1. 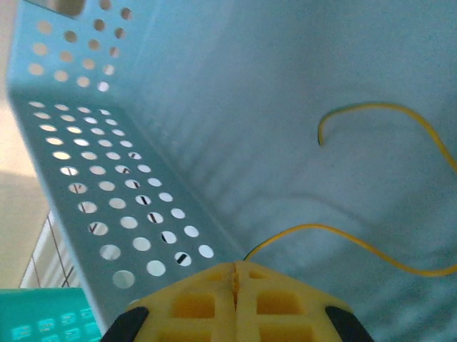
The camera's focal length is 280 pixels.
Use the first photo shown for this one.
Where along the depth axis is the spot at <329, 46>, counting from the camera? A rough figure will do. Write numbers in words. thirteen centimetres
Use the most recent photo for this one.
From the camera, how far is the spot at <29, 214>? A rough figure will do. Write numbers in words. thirty-seven centimetres
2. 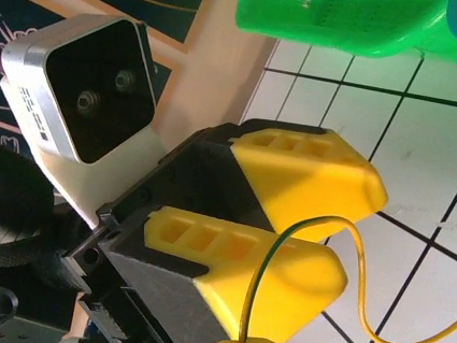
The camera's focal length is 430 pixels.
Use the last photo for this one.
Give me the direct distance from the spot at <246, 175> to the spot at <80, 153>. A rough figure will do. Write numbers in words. seven centimetres
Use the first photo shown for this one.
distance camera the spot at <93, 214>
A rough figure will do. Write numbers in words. fourteen centimetres
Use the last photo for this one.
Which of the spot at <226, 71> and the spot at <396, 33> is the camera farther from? the spot at <226, 71>
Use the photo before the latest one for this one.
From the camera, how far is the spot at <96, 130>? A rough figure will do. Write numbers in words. nineteen centimetres
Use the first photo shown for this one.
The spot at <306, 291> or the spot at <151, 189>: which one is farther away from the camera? the spot at <151, 189>
